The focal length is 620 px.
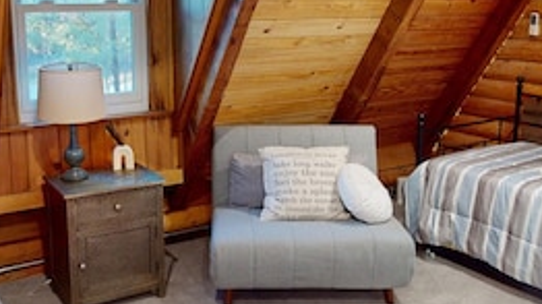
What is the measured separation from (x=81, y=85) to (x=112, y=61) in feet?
1.92

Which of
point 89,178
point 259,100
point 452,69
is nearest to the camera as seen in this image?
point 89,178

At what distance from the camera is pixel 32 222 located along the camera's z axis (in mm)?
3316

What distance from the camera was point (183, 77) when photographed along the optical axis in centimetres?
330

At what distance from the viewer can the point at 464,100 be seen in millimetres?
4629

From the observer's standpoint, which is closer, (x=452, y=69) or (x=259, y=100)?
(x=259, y=100)

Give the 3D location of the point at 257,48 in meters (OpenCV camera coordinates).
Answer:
(-0.08, -0.55, 3.23)

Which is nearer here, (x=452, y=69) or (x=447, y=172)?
(x=447, y=172)

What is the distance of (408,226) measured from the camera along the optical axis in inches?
145

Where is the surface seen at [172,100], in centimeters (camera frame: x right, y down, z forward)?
(-56, -29, 344)

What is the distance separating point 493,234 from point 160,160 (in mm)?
1812

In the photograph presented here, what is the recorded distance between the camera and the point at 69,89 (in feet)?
8.70

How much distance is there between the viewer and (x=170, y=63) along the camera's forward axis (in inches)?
132

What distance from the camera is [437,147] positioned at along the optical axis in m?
4.89

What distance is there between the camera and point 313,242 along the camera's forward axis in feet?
9.50

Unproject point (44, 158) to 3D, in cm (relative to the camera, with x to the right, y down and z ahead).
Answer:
(-118, 3, 315)

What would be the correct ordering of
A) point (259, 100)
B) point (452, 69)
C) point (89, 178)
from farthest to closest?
point (452, 69) > point (259, 100) > point (89, 178)

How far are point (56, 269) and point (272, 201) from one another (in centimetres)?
111

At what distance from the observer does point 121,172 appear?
3070mm

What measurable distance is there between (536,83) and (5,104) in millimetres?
3233

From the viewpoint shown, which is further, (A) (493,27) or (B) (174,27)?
(A) (493,27)

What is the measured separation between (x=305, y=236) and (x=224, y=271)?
407mm

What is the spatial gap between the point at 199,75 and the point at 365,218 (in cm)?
110
